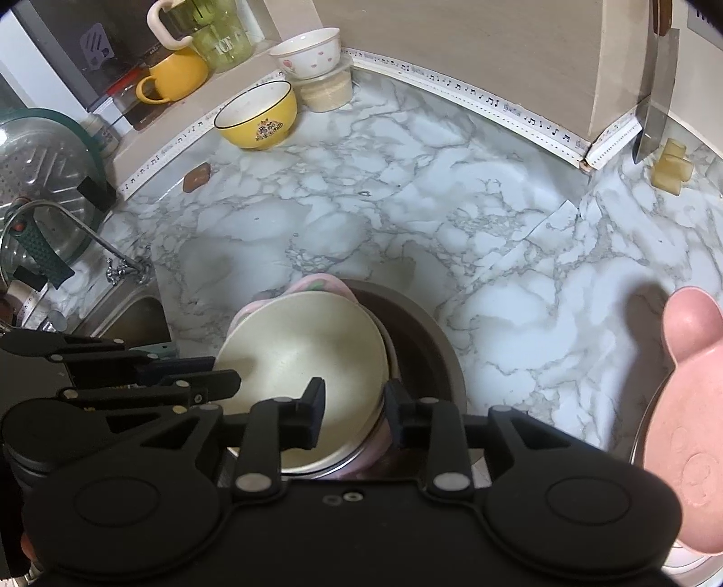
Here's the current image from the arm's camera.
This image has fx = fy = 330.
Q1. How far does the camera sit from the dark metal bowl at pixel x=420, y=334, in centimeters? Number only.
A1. 22.0

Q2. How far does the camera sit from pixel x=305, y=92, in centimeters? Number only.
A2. 44.9

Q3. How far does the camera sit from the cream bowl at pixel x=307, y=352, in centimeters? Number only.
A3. 19.9

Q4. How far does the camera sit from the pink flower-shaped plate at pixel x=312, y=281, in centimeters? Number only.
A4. 24.7

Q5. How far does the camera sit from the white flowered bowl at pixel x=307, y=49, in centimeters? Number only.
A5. 36.4

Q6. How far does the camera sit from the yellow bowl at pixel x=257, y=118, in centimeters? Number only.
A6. 39.4

